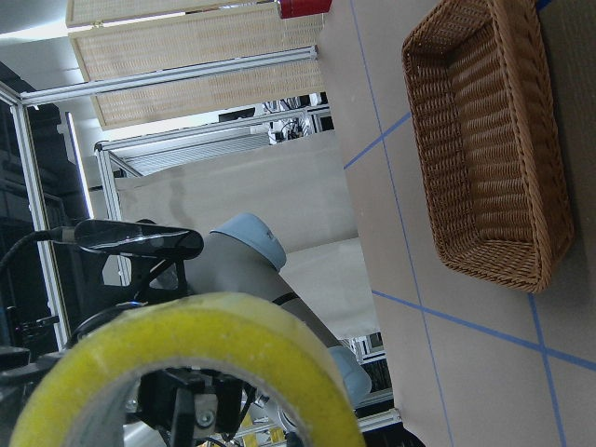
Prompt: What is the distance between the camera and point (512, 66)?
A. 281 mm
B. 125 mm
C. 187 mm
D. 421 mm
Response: D

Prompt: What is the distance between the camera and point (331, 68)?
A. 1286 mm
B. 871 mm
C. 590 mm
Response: A

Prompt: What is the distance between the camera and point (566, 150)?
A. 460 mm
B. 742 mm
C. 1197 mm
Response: A

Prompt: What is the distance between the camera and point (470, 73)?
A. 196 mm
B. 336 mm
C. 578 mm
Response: C

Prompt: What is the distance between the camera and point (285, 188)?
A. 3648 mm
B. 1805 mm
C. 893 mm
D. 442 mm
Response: B

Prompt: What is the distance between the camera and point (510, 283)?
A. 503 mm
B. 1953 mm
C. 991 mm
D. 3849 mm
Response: A

